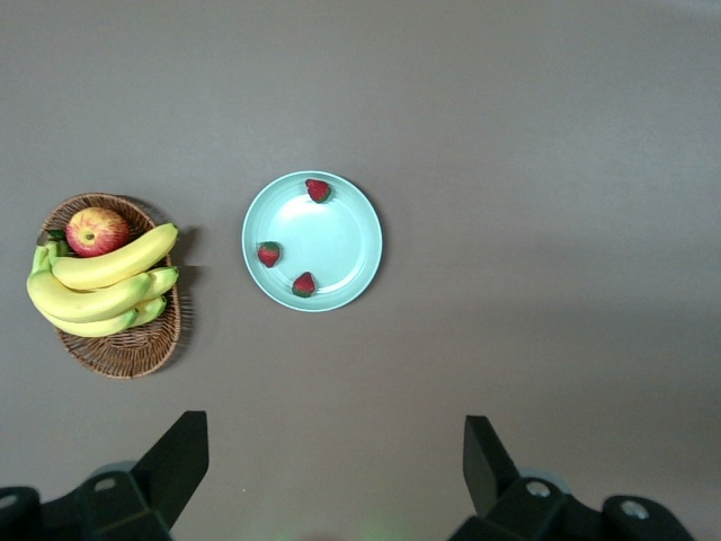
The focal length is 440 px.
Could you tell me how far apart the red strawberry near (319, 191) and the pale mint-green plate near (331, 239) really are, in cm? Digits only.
7.3
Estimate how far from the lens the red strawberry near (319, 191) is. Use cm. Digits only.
59.7
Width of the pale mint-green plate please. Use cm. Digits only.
19.8
